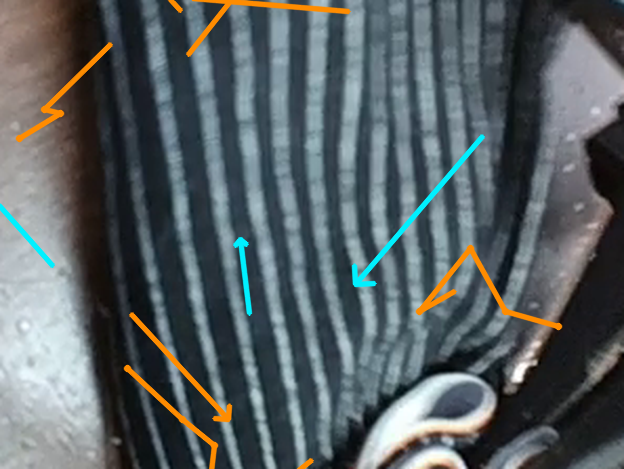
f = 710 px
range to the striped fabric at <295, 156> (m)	0.101
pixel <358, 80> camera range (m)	0.103
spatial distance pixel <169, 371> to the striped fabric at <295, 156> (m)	0.035
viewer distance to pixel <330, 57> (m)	0.100
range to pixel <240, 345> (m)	0.101
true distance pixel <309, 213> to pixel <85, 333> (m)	0.037
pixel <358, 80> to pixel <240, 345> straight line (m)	0.042
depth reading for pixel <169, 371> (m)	0.097
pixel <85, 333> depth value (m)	0.092
